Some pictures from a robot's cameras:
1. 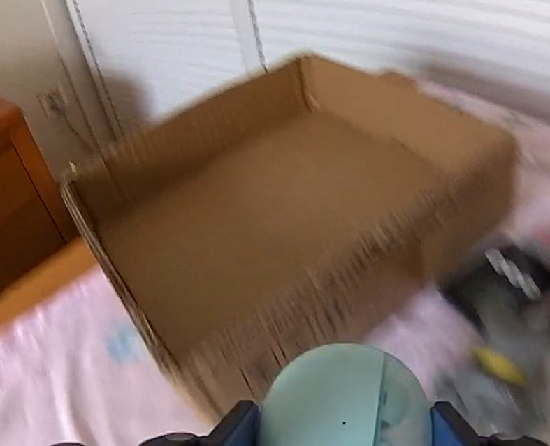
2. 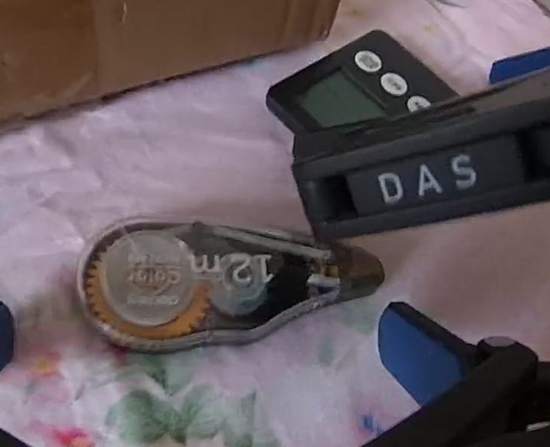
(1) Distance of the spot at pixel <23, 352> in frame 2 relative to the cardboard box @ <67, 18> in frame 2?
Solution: 96 millimetres.
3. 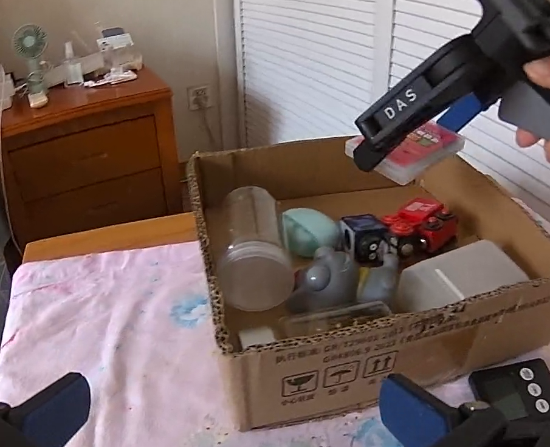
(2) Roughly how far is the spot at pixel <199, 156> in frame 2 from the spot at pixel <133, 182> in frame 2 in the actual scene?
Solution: 24 millimetres.
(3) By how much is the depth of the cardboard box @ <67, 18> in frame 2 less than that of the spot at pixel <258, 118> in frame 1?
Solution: 334 millimetres.
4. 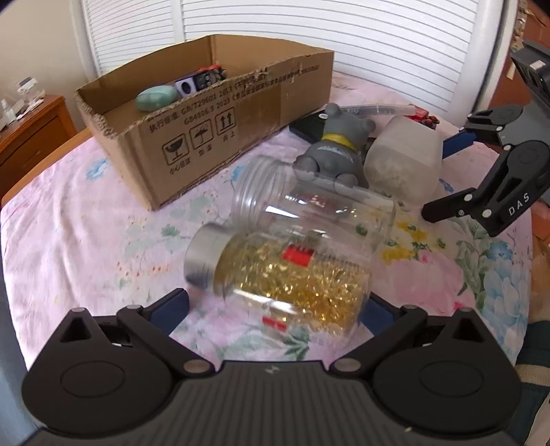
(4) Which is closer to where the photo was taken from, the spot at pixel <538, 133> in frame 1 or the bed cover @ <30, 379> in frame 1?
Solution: The bed cover @ <30, 379> in frame 1.
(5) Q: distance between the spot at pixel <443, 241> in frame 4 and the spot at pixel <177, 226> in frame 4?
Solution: 209 millimetres.
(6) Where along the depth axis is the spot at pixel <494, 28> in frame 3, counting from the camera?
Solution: 187 millimetres.
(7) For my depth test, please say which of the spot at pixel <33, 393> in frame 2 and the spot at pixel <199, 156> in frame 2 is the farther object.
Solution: The spot at pixel <199, 156> in frame 2.
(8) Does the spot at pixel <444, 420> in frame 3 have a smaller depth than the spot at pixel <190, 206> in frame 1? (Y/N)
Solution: Y.
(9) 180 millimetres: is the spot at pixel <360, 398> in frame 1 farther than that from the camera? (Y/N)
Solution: N.
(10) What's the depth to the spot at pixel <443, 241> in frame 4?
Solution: 175 millimetres.
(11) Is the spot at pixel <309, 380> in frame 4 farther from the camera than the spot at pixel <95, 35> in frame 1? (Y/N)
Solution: N.
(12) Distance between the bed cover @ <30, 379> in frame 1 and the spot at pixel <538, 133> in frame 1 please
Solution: 466 millimetres.
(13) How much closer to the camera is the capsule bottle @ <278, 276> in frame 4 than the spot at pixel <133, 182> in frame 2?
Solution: 56 millimetres.
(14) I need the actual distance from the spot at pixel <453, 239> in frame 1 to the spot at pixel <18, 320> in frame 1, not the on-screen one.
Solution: 339 millimetres.
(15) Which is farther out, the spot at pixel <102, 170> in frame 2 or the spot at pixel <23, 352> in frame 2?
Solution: The spot at pixel <102, 170> in frame 2.
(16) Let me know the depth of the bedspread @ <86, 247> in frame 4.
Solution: 169 millimetres.
